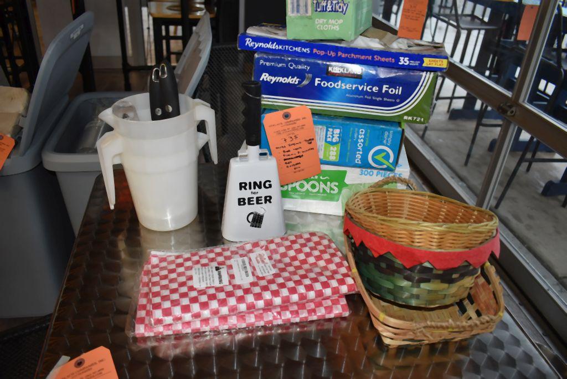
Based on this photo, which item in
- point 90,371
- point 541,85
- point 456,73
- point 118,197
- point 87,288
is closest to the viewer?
point 90,371

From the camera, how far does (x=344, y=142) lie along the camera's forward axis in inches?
37.7

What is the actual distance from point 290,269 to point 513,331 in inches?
15.5

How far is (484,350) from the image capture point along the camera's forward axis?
721 millimetres

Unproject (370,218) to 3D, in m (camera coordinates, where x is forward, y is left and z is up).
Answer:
(0.69, -0.13, -0.04)

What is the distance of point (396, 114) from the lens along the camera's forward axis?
3.07 ft

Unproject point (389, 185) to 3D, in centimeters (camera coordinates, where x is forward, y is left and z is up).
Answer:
(102, -24, 1)

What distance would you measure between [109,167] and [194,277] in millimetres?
286

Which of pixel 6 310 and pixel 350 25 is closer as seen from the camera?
pixel 350 25

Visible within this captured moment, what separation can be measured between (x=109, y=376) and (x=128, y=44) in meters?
4.25

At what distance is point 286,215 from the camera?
1.02 metres

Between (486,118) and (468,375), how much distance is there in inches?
117

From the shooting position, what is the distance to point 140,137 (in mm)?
815

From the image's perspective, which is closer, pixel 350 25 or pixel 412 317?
pixel 412 317

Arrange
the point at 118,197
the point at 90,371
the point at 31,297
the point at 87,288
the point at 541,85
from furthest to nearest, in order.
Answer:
the point at 541,85 → the point at 31,297 → the point at 118,197 → the point at 87,288 → the point at 90,371

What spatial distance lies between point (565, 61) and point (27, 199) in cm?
211

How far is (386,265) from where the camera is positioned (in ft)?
2.29

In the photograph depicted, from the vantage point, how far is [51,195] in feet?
4.66

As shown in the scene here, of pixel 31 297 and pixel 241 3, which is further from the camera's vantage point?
pixel 241 3

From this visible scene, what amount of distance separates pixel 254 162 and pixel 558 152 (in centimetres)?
133

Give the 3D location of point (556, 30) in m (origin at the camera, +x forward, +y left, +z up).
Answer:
(1.84, -1.13, 0.66)

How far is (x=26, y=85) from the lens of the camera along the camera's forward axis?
12.0 feet

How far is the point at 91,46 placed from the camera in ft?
13.8
